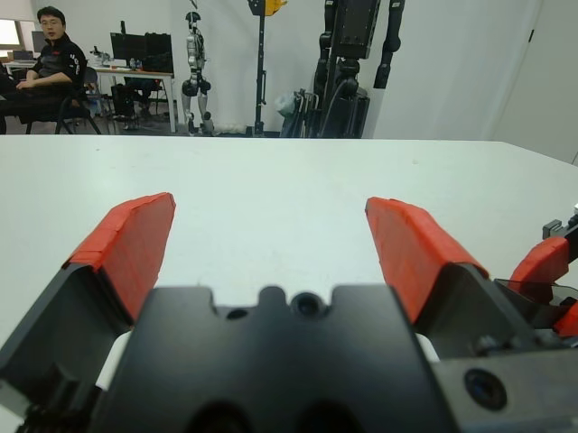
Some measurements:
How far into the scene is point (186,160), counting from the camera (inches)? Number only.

18.3

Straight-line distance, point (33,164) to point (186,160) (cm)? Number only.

21.8

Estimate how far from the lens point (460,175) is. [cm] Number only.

50.7

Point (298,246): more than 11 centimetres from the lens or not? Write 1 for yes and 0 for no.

1

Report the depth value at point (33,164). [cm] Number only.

39.7

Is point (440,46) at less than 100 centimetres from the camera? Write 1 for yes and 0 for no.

0

